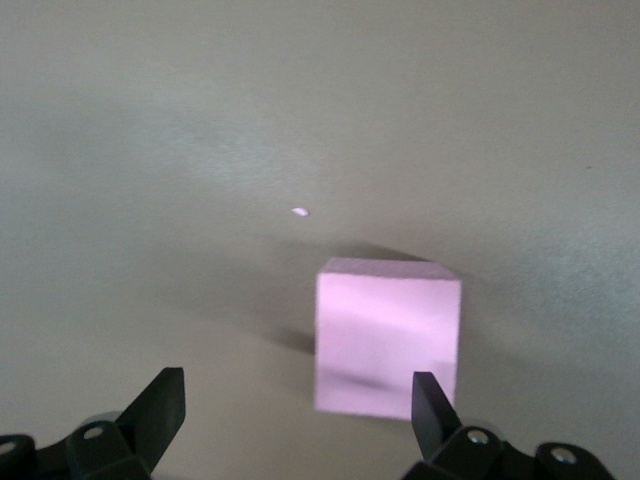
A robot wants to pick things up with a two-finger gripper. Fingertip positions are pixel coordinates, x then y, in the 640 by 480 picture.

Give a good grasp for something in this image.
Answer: [[304, 322], [469, 331]]

